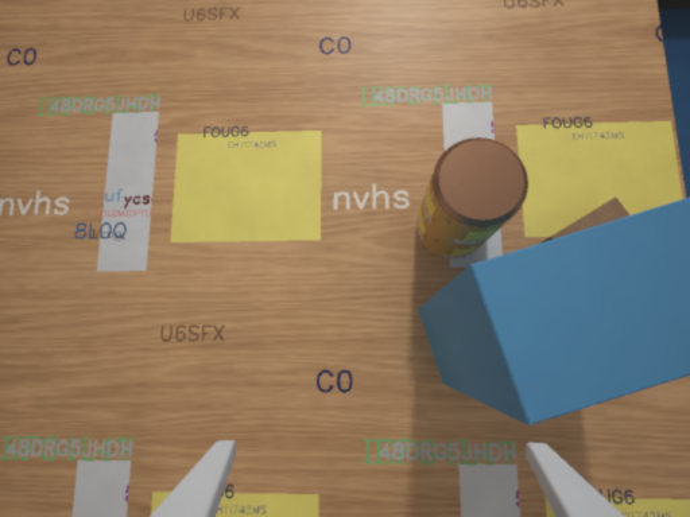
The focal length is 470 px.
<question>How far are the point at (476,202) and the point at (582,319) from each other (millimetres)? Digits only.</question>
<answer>139</answer>
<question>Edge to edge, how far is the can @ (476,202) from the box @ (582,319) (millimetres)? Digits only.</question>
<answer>33</answer>
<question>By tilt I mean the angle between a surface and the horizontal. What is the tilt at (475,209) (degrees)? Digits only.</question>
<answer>0</answer>
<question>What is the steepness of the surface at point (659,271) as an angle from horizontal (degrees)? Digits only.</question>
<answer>0</answer>
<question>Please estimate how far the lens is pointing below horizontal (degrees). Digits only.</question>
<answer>79</answer>
